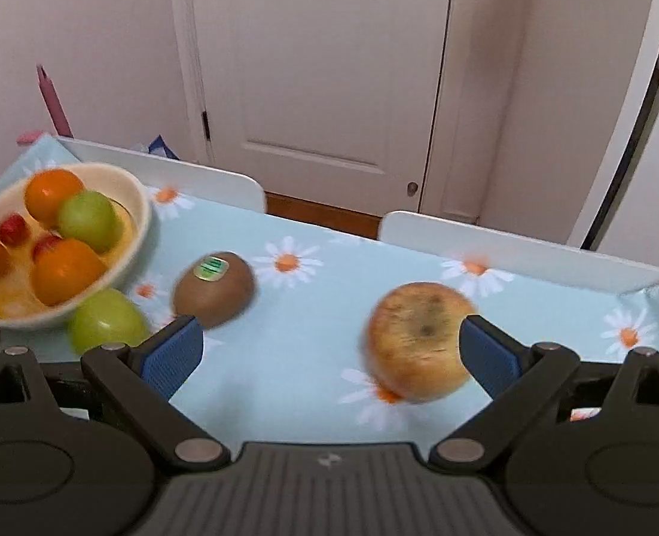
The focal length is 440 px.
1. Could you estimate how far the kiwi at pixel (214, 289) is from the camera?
29.4 cm
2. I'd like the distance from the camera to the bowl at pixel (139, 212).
35.4 cm
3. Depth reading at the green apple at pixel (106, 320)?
25.6 cm
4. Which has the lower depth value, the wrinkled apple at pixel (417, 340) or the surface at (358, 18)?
The wrinkled apple at pixel (417, 340)
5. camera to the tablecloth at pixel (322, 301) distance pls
32.9 cm
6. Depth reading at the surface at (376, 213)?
150.4 cm
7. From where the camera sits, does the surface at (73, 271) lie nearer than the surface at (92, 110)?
Yes
